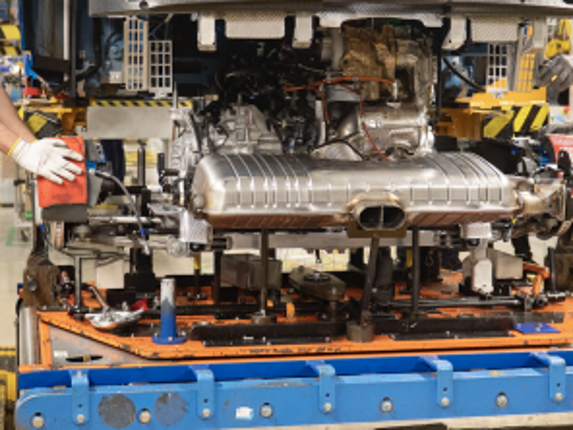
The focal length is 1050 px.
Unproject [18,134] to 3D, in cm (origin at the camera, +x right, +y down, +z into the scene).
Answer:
(-81, -25, 324)

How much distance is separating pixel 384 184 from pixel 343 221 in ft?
0.49

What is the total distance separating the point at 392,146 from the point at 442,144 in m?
0.72

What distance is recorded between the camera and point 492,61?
3.67m

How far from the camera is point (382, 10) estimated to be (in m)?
2.77

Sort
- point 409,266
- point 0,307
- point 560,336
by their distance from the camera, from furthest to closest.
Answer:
point 0,307, point 409,266, point 560,336

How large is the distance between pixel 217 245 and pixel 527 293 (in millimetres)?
1149

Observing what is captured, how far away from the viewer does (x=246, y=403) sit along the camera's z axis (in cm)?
266

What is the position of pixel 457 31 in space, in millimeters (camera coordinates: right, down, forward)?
(476, -508, 2875)

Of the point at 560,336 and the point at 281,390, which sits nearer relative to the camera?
the point at 281,390

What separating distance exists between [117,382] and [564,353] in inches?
48.1

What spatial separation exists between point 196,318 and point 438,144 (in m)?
1.17

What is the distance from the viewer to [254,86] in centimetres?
344

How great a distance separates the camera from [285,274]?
3863mm

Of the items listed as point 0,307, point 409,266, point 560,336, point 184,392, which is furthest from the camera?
point 0,307

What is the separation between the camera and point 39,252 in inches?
143

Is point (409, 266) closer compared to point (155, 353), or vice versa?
point (155, 353)

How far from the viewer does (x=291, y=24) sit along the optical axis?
3.13m

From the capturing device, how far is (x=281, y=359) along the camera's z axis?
290cm

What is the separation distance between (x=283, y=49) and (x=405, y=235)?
70 cm

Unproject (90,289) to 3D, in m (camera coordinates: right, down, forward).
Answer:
(-0.68, 0.25, 3.75)

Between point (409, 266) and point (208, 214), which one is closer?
point (208, 214)

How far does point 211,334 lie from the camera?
3.07 m
